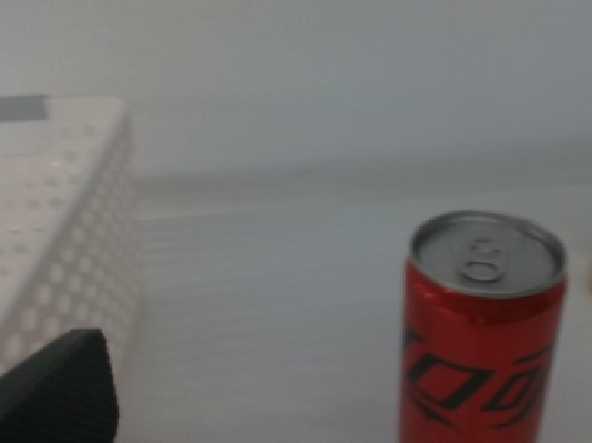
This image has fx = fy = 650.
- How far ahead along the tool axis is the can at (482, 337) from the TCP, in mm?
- 80 mm
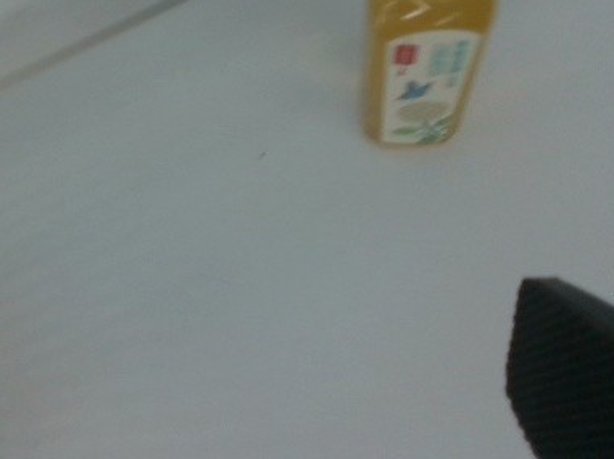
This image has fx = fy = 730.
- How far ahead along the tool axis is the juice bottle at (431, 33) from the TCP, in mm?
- 255 mm
